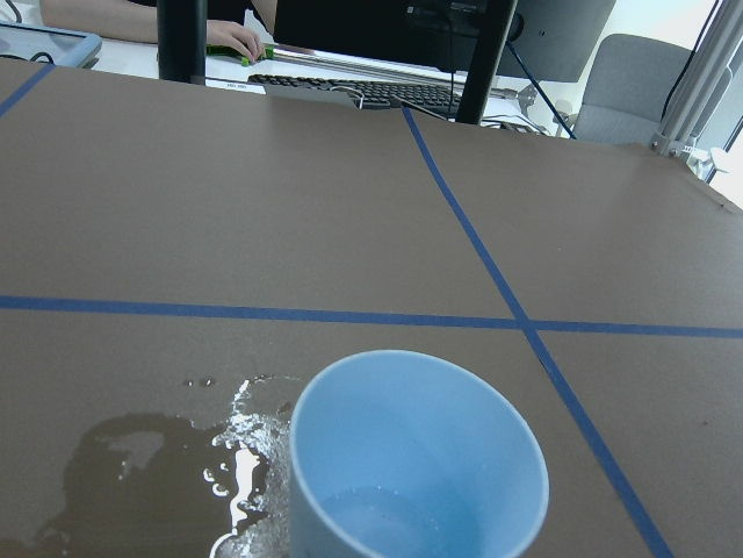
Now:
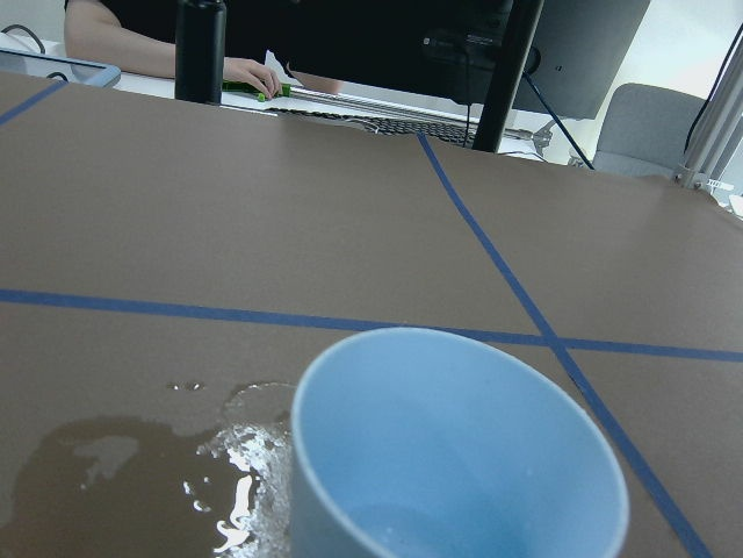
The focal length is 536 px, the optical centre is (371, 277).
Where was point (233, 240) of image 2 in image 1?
[230, 235]
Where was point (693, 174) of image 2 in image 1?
[669, 142]
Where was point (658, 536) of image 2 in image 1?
[604, 499]
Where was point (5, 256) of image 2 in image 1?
[22, 263]
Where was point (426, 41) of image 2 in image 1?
[410, 9]
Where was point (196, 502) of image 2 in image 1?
[215, 487]
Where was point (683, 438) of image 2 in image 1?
[633, 411]
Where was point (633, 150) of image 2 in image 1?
[619, 103]
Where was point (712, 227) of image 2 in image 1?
[683, 197]
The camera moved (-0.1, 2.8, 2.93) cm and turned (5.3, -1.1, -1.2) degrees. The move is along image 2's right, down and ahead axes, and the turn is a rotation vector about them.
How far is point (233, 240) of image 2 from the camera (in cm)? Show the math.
Match in image 1: (230, 235)
Lens distortion: small
With the camera's turn undone = (230, 235) rotated by (-5.3, 1.1, 1.2) degrees = (242, 282)
Parallax in y = 282 - 240 = 42 px
Pixels from centre = 282 - 277 = 5 px
Depth = (focal length * move down - pixels from centre * move ahead) / parallax = (536 * 2.8 - 5 * 2.93) / 42 = (1500.8 - 14.65) / 42 = 1486.15 / 42 = 35.4 cm
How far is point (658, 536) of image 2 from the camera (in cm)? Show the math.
Match in image 1: (604, 499)
Lens distortion: small
With the camera's turn undone = (604, 499) rotated by (-5.3, 1.1, 1.2) degrees = (622, 567)
Parallax in x = 622 - 658 = -36 px
Pixels from centre = 622 - 371 = 251 px
Depth = (focal length * move right - pixels from centre * move ahead) / parallax = (536 * (-0.1) - 251 * 2.93) / (-36) = (-53.6 - 735.43) / (-36) = -789.03 / (-36) = 21.9 cm
